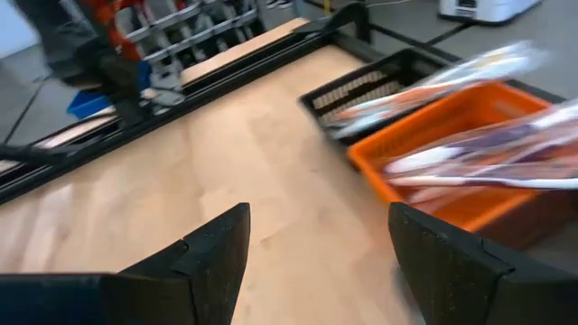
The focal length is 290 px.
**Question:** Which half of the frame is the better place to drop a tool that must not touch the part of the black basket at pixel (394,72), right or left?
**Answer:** left

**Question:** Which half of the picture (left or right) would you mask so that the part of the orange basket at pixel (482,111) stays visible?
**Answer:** left

